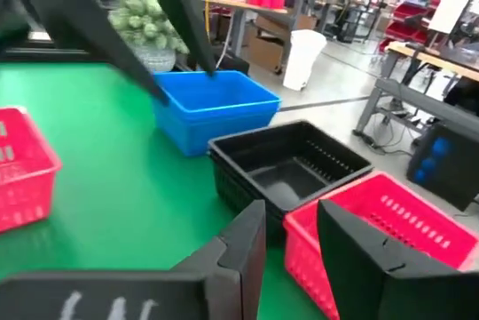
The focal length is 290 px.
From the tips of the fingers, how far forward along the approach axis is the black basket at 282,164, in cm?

25.9 cm in the pointing direction.

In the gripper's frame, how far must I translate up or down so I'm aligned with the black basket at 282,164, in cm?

Move the gripper 7.9 cm down.

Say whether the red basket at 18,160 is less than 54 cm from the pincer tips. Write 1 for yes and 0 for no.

1

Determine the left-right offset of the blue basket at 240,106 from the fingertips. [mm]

About 37 mm left.

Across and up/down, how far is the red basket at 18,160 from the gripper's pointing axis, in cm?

Go 24.7 cm left and 3.9 cm down.

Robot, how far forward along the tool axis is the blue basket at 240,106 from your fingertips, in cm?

Around 25.2 cm to go.

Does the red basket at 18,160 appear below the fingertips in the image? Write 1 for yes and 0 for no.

0.

